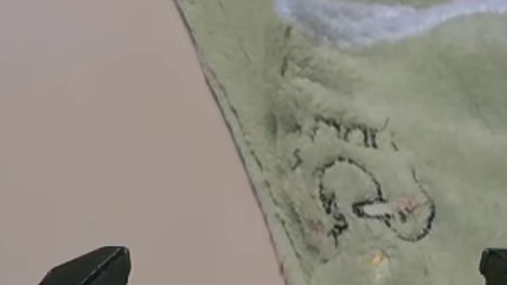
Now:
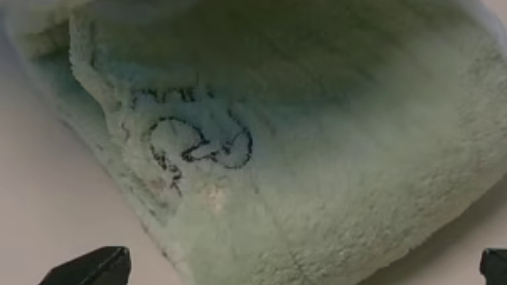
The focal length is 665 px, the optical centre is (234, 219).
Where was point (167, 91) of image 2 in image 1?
[351, 128]
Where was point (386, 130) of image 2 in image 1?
out of view
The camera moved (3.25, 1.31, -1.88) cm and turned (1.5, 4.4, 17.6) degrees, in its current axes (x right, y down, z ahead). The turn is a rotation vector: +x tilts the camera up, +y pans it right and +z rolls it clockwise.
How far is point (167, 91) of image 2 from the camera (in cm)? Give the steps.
In image 1: (351, 128)
Lens distortion: small
Without the rotation = (351, 128) rotated by (-1.5, -4.4, -17.6) degrees = (270, 123)
Disparity in x = 270 - 167 = 103 px
Pixels from centre = 270 - 234 = 36 px
Depth = (focal length × move right - pixels from centre × move ahead) / disparity = (665 × 3.25 - 36 × (-1.88)) / 103 = (2161.25 - (-67.68)) / 103 = 2228.93 / 103 = 21.6 cm
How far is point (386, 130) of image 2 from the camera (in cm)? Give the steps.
In image 1: out of view, so can't triangulate
Estimated depth ≈ 19.8 cm
